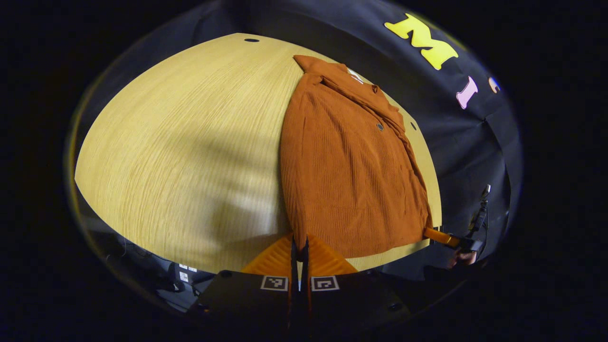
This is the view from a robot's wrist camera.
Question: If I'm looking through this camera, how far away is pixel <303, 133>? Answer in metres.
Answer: about 0.19 m

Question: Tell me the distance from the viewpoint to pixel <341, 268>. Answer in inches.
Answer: about 3 in

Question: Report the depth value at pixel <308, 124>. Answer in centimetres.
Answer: about 20 cm

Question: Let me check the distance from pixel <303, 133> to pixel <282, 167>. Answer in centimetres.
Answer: about 6 cm

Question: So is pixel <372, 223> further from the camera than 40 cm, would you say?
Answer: no

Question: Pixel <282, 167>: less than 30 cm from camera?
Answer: yes

